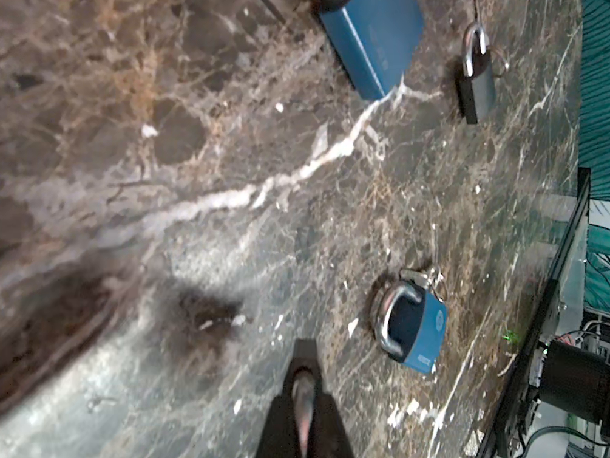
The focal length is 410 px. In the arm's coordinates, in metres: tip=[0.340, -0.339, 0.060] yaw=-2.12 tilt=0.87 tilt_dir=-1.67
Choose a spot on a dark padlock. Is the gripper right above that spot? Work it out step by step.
Dark padlock: pixel (476, 78)
Going straight down, the gripper lands at: (195, 352)
Error right in the image ~ 0.174 m
Error up in the image ~ 0.087 m
Image right, in the arm's axes = (cos(yaw), sin(yaw)) = (cos(-2.12), sin(-2.12)) = (-0.522, -0.853)
Image up, in the arm's axes = (-sin(yaw), cos(yaw)) = (0.853, -0.522)
Move = error right * image right + error up * image up = 0.174 * (-0.522, -0.853) + 0.087 * (0.853, -0.522) = (-0.017, -0.194) m
New position = tip + move = (0.340, -0.339) + (-0.017, -0.194) = (0.323, -0.533) m
Distance to move = sqrt((-0.017)**2 + (-0.194)**2) = 0.195 m
Lined up (within 0.02 m)? 0.195 >= 0.02, so no
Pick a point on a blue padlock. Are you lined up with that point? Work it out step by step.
Blue padlock: pixel (371, 14)
Going straight down, the gripper lands at: (195, 352)
Error right in the image ~ 0.062 m
Error up in the image ~ 0.098 m
Image right, in the arm's axes = (cos(yaw), sin(yaw)) = (cos(-2.12), sin(-2.12)) = (-0.522, -0.853)
Image up, in the arm's axes = (-sin(yaw), cos(yaw)) = (0.853, -0.522)
Move = error right * image right + error up * image up = 0.062 * (-0.522, -0.853) + 0.098 * (0.853, -0.522) = (0.051, -0.104) m
New position = tip + move = (0.340, -0.339) + (0.051, -0.104) = (0.391, -0.443) m
Distance to move = sqrt(0.051**2 + (-0.104)**2) = 0.116 m
Lined up (within 0.02 m)? 0.116 >= 0.02, so no
